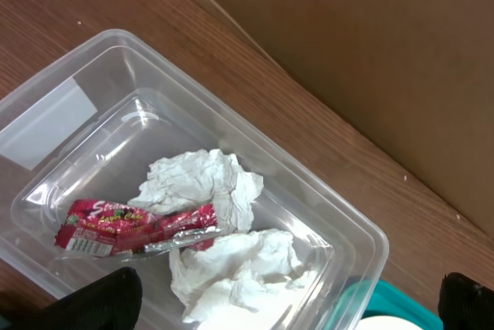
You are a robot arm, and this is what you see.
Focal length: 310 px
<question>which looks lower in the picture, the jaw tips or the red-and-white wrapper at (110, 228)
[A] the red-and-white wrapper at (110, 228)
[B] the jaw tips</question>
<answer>B</answer>
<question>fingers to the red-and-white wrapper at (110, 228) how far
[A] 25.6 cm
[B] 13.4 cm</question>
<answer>A</answer>
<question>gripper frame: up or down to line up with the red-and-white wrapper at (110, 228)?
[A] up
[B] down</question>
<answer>B</answer>
